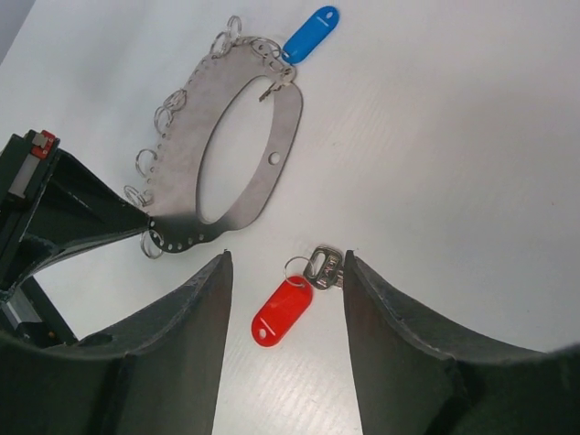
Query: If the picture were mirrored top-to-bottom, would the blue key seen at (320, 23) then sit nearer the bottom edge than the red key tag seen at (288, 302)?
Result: yes
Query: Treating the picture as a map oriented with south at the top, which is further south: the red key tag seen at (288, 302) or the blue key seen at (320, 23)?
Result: the blue key
